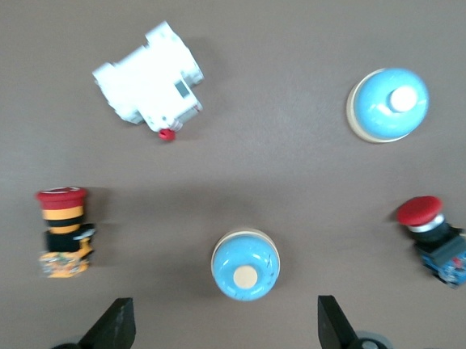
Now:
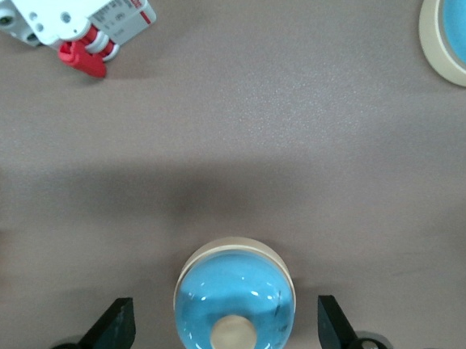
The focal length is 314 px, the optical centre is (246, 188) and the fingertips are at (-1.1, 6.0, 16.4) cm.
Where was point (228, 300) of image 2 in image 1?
[242, 259]
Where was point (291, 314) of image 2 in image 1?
[276, 268]
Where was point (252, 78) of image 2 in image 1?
[254, 139]
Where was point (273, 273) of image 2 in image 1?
[266, 246]
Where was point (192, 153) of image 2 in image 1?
[221, 179]
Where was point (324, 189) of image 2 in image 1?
[295, 200]
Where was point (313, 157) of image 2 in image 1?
[289, 182]
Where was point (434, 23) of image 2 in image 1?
[351, 110]
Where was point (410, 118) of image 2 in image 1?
[343, 160]
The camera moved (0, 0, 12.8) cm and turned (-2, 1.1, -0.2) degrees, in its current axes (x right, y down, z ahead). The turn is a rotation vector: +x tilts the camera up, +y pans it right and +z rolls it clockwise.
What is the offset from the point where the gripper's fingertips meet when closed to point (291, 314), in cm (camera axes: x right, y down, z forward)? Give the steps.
Match in image 1: (276, 268)
Lens distortion: small
Without the rotation = (276, 268) rotated by (2, -1.1, 0.2) degrees = (269, 256)
Disparity in y = 256 - 314 = -58 px
Pixels from centre = 256 - 188 = 68 px
Depth = (focal length * move down - pixels from centre * move ahead) / disparity = (314 * 0 - 68 * 12.8) / (-58) = (0 - 870.4) / (-58) = -870.4 / (-58) = 15.0 cm
Right of the camera = (x - centre x) * depth / focal length = (291 - 246) * 15.0 / 314 = 2.1 cm
Down from the camera = (y - centre y) * depth / focal length = (314 - 188) * 15.0 / 314 = 6.0 cm
Offset = (right, down, depth) - fingertips = (2.1, 6.0, 15.0) - (-1.1, 6.0, 16.4) = (3.2, 0.0, -1.4) cm
Between the fingers? maybe
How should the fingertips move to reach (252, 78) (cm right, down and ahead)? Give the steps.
Match in image 1: (254, 139)
Lens distortion: small
Without the rotation = (254, 139) rotated by (2, -1.1, 0.2) degrees = (248, 128)
Disparity in y = 128 - 78 = 50 px
Pixels from centre = 128 - 188 = -60 px
Depth = (focal length * move down - pixels from centre * move ahead) / disparity = (314 * 0 - (-60) * 12.8) / 50 = (0 - (-768)) / 50 = 768 / 50 = 15.4 cm
Right of the camera = (x - centre x) * depth / focal length = (252 - 246) * 15.4 / 314 = 0.3 cm
Down from the camera = (y - centre y) * depth / focal length = (78 - 188) * 15.4 / 314 = -5.4 cm
Offset = (right, down, depth) - fingertips = (0.3, -5.4, 15.4) - (-1.1, 6.0, 16.4) = (1.4, -11.4, -1.0) cm
Between the fingers? no
